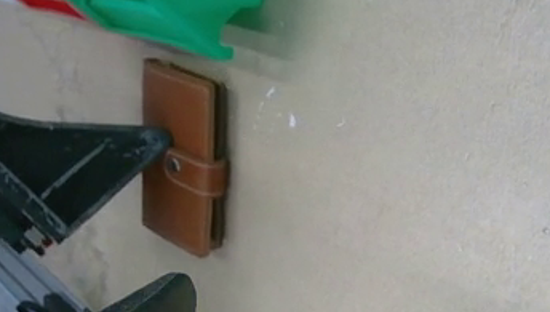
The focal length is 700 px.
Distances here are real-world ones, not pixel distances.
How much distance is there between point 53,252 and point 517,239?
52.2cm

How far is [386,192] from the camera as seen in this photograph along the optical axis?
0.31m

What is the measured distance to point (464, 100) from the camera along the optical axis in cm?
26.7

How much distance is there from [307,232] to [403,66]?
0.11 metres

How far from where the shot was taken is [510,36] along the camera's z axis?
0.25 metres

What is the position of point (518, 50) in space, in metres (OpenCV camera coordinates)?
(0.088, -0.039, 0.244)

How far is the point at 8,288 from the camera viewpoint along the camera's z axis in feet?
2.64

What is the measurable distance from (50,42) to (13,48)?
87 mm

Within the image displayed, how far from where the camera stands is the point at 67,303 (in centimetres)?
66.7

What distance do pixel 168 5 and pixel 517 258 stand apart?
0.19 meters

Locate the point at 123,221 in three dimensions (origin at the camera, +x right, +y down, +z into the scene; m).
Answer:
(-0.109, 0.050, 0.543)

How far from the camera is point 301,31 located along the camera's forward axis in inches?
13.51

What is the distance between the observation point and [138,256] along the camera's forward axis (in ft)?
1.75

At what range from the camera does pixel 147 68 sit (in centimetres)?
44.0

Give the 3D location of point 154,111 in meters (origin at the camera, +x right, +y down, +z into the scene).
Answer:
(-0.070, -0.026, 0.442)

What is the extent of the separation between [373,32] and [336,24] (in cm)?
2.4

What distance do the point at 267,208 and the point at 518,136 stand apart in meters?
0.17

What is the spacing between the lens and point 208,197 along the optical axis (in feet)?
1.36
